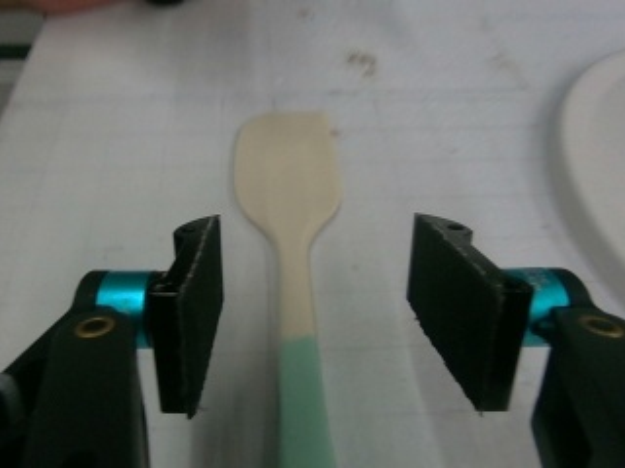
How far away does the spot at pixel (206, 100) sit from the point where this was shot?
19.3 centimetres.
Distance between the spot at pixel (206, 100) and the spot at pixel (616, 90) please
18.7 centimetres.
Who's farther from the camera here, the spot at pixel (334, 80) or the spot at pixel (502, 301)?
The spot at pixel (334, 80).
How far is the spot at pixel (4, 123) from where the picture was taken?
17.4 centimetres.
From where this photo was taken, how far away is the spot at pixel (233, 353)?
12.9 centimetres.
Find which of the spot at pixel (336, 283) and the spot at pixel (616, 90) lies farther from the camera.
The spot at pixel (616, 90).
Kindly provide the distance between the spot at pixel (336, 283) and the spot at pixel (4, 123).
16.0 centimetres.
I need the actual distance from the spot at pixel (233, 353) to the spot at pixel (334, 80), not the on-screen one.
14.2 centimetres.
